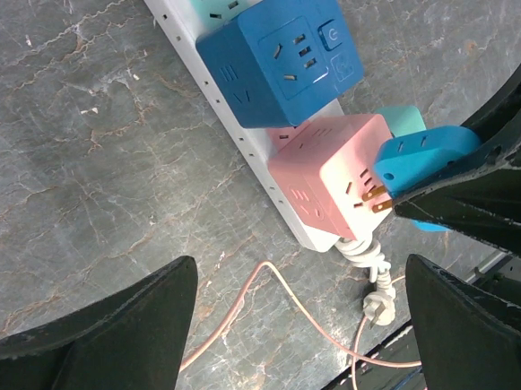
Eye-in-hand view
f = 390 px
- left or right from the fingertips to the teal plug seen at x=413, y=156: right
- lateral correction for the long white power strip seen at x=186, y=21: left
- the teal plug seen at x=413, y=156 ahead of fingertips along the gripper's axis: 6.3 centimetres
